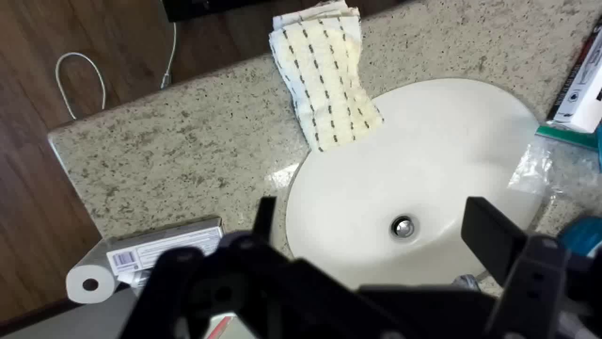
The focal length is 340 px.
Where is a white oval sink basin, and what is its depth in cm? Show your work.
Pixel: (439, 157)
Edges: (291, 188), (509, 177)
Size in pixels = √((509 - 291)² + (188 - 177)²) = 218 px
Real size ≈ 33.5 cm
Distance from the camera = focal length × real size / size in pixels = 340 × 33.5 / 218 = 52.2 cm
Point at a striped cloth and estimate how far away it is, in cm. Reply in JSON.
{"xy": [316, 34], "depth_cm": 38.2}
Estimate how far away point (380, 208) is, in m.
0.509
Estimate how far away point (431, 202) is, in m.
0.519
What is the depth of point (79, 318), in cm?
115.6
